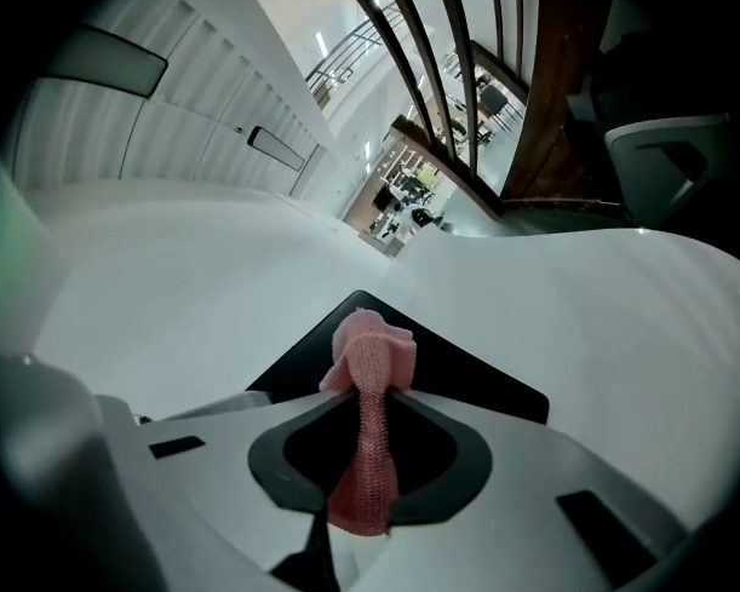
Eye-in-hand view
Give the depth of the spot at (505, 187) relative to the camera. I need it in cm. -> 115.9 cm
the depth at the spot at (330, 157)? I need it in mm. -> 3039 mm
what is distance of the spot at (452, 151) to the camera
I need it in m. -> 1.112 m
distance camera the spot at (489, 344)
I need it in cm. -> 21.2 cm
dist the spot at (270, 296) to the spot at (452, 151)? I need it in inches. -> 61.6 in
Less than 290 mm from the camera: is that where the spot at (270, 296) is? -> no
